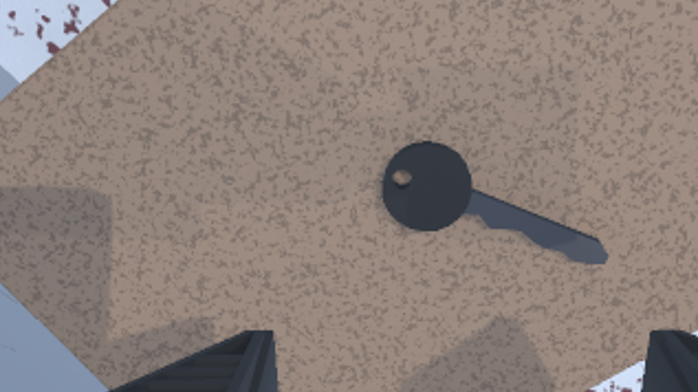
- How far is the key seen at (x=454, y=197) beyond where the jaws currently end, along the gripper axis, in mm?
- 41 mm
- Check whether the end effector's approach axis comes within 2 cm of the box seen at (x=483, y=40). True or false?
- false
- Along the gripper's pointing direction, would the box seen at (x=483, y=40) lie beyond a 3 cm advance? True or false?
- true
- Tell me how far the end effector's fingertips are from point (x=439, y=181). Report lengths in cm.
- 4.5 cm
